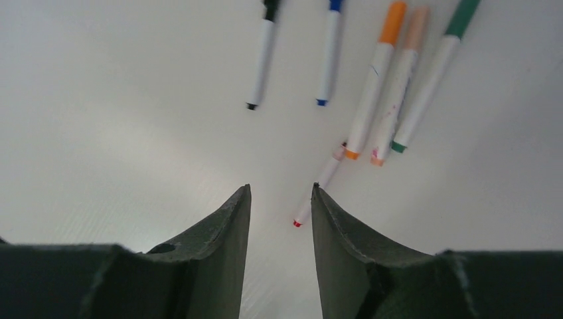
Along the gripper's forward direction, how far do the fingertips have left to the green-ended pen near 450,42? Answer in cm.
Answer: around 12 cm
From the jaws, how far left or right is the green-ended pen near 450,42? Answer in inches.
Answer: right: 5 in
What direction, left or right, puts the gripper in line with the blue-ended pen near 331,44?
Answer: right
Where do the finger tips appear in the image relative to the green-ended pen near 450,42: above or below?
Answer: below
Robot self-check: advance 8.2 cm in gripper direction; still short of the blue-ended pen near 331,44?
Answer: yes
